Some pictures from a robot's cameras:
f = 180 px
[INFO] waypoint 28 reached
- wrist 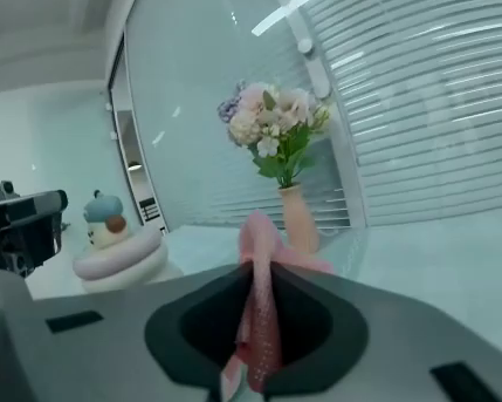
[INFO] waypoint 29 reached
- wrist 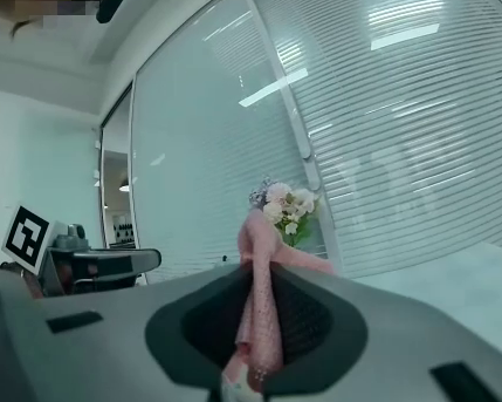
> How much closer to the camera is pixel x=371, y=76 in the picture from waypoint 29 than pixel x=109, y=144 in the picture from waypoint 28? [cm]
114.6 cm
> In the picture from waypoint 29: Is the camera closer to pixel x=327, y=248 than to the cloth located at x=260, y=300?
no
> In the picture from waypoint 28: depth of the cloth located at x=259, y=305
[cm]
10.1 cm
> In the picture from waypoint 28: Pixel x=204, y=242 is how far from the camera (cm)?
55.4 cm
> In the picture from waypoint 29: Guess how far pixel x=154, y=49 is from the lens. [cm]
98.8 cm
